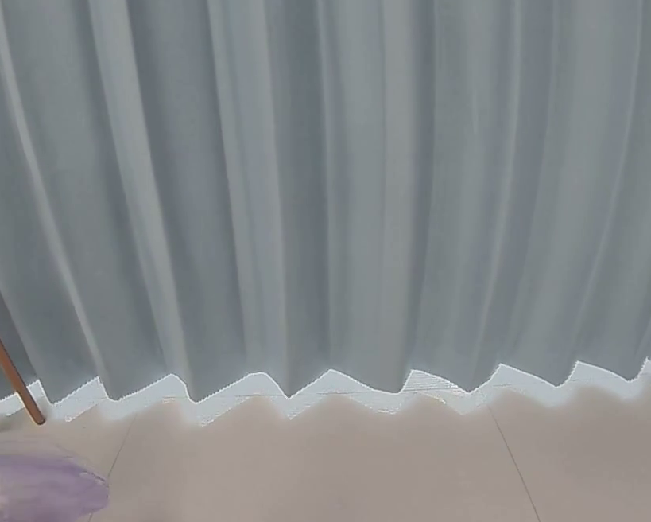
* **distance from camera to point (173, 107):** 65 centimetres.
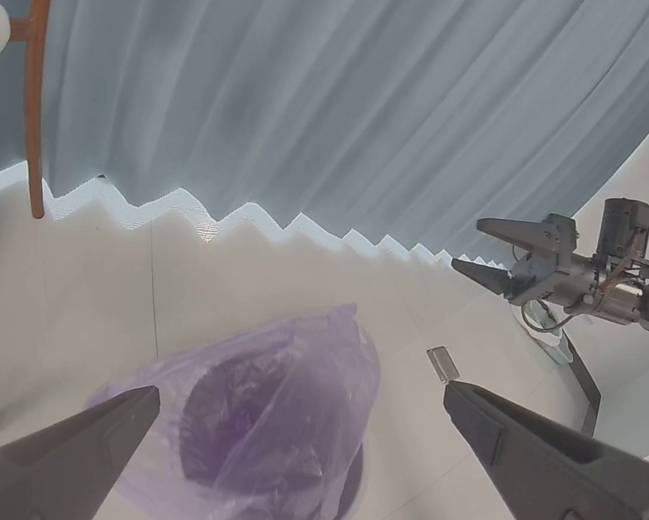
* **distance from camera to point (192, 72):** 47 centimetres.
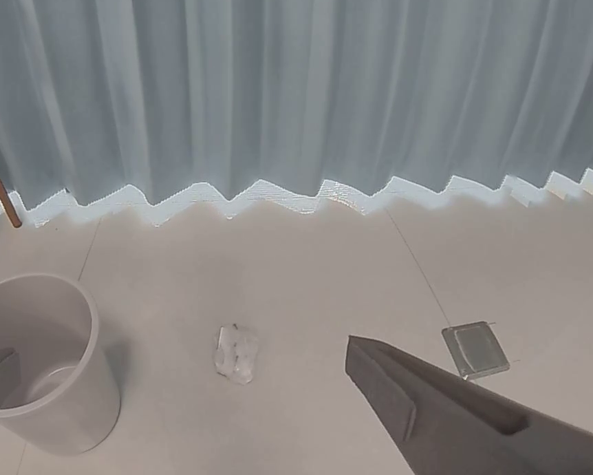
* **distance from camera to point (138, 47):** 61 centimetres.
